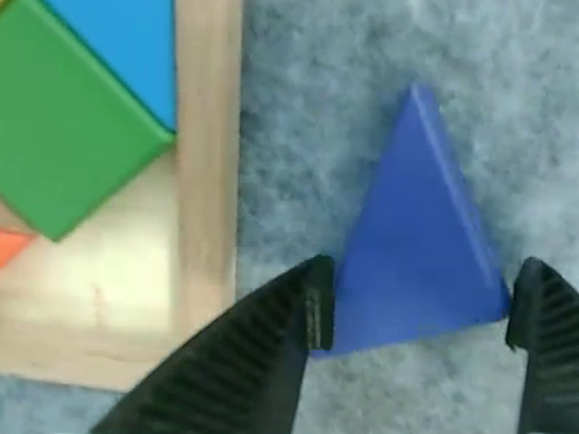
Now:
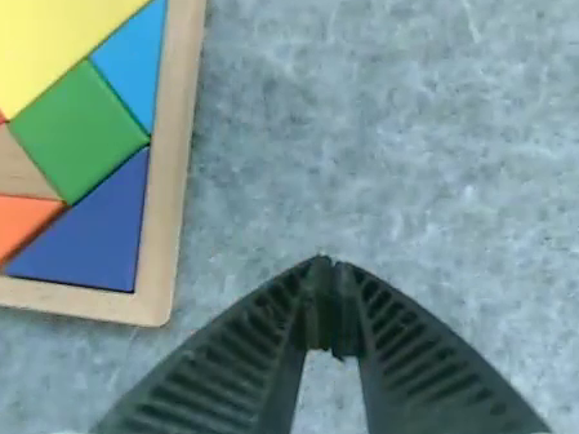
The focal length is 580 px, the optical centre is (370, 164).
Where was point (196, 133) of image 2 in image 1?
[247, 112]
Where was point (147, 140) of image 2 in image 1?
[168, 136]
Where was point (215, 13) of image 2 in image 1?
out of view
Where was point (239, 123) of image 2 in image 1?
[323, 97]
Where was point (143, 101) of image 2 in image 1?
[153, 70]
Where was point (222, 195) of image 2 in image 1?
[300, 211]
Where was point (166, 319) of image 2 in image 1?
hidden
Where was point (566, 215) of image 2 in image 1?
out of view
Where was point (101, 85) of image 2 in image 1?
[66, 40]
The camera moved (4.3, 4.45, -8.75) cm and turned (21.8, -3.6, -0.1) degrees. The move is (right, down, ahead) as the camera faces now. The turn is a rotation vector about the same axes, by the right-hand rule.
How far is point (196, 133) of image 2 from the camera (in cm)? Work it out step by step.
In image 1: (247, 112)
Lens distortion: small
Corrected for the turn = (247, 112) rotated by (-21.8, 3.6, 0.1) degrees = (281, 337)
Parallax in y = 337 - 133 = 204 px
Pixels from centre = 337 - 164 = 173 px
Depth = (focal length * move down - pixels from centre * move ahead) / parallax = (580 * 4.45 - 173 * (-8.75)) / 204 = (2581 - (-1513.75)) / 204 = 4094.75 / 204 = 20.1 cm
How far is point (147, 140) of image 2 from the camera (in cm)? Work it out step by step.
In image 1: (168, 136)
Lens distortion: small
Corrected for the turn = (168, 136) rotated by (-21.8, 3.6, 0.1) degrees = (198, 362)
Parallax in y = 362 - 140 = 222 px
Pixels from centre = 362 - 164 = 198 px
Depth = (focal length * move down - pixels from centre * move ahead) / parallax = (580 * 4.45 - 198 * (-8.75)) / 222 = (2581 - (-1732.5)) / 222 = 4313.5 / 222 = 19.4 cm
